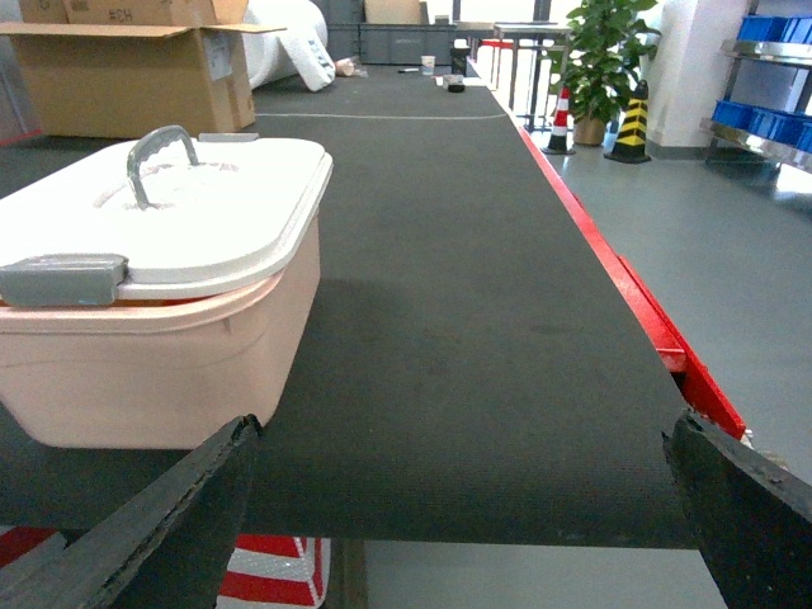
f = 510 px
(1) Fingertips: closer than 16 inches to the lid @ <221, 222>?
Solution: Yes.
